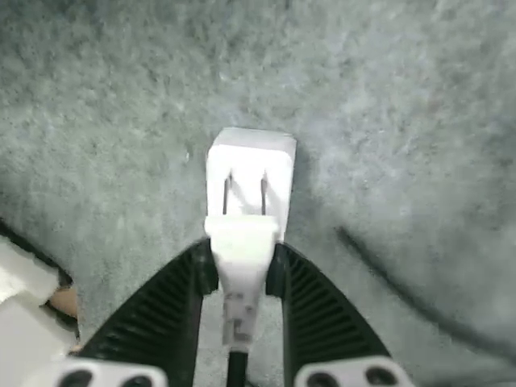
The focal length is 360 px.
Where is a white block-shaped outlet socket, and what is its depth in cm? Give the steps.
Pixel: (250, 157)
Edges: (206, 178), (291, 187)
Size in pixels = sqrt((291 - 206)**2 + (187 - 178)**2) = 85 px
Real size ~ 3.0 cm
Depth = focal length * real size / size in pixels = 360 * 3.0 / 85 = 12.7 cm
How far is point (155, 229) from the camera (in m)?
0.176
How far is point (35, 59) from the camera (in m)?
0.141
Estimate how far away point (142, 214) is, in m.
0.173
